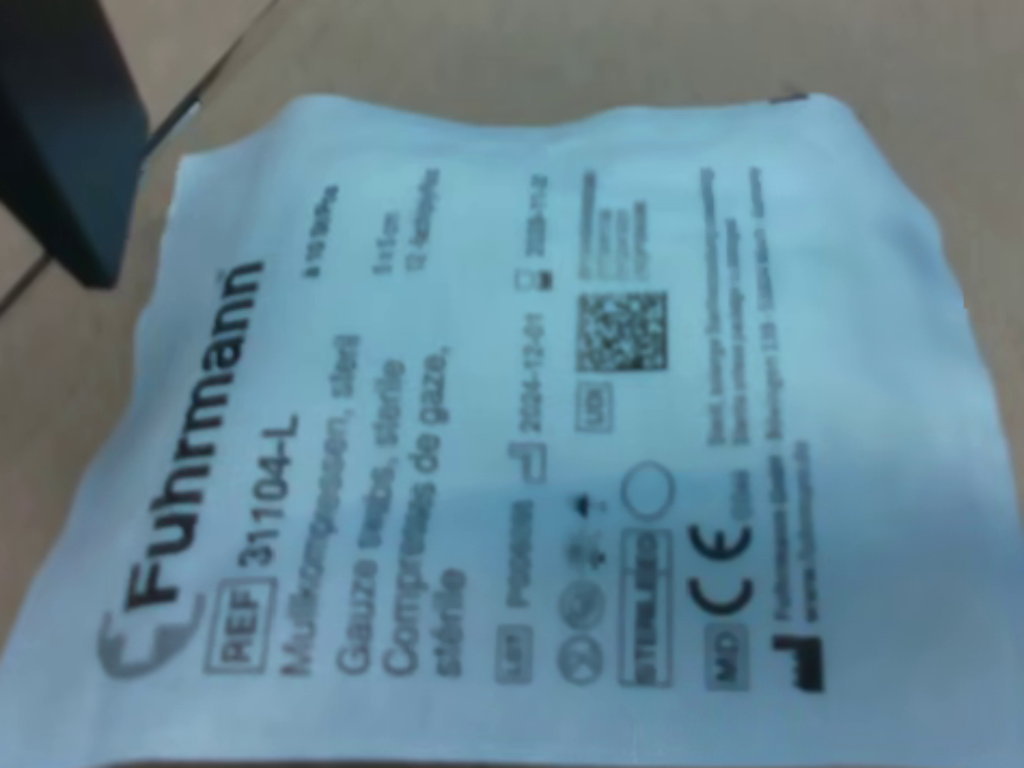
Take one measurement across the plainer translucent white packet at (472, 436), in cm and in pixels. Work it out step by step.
True size ≈ 8.0 cm
Edge pixels: (112, 437), (1000, 435)
Size in pixels = sqrt((1000 - 112)^2 + (437 - 435)^2) = 888 px
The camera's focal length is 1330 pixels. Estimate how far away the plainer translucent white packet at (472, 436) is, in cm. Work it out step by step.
Depth = focal length * true size / size in pixels = 1330 * 8.0 / 888 = 12.0 cm
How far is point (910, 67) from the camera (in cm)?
17.9
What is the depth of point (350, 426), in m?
0.115
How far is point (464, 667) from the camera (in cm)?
10.3
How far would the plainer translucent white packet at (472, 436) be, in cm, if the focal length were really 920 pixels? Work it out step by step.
Depth = focal length * true size / size in pixels = 920 * 8.0 / 888 = 8.3 cm
